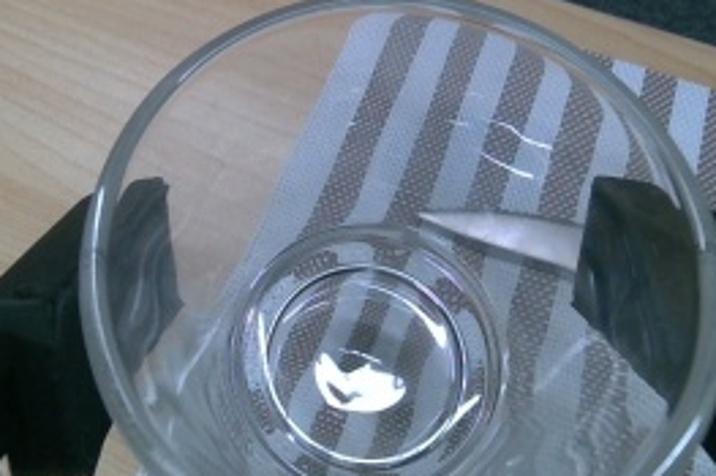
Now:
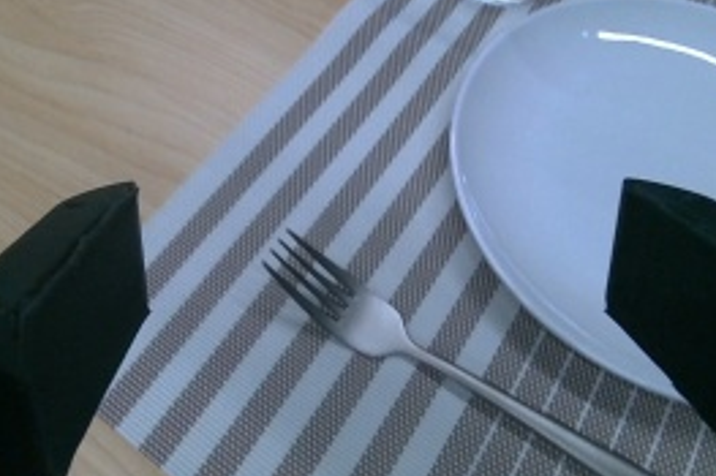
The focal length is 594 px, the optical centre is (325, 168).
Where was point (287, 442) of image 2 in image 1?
out of view
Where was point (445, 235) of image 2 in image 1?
out of view
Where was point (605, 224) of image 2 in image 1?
out of view
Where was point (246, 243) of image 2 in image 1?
out of view
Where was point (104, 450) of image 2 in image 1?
out of view
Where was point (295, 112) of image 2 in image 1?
out of view
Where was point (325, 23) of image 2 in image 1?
out of view
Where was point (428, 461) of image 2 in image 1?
out of view
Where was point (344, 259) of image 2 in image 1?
out of view
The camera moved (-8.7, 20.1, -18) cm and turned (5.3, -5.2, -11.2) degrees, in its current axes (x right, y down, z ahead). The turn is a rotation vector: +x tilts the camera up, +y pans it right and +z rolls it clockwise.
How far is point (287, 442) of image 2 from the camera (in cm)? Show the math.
Same point in image 1: out of view, so can't triangulate
Depth by eye ≈ 21.6 cm
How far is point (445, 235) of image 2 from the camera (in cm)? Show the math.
Same point in image 1: out of view, so can't triangulate
Depth by eye ≈ 25.7 cm
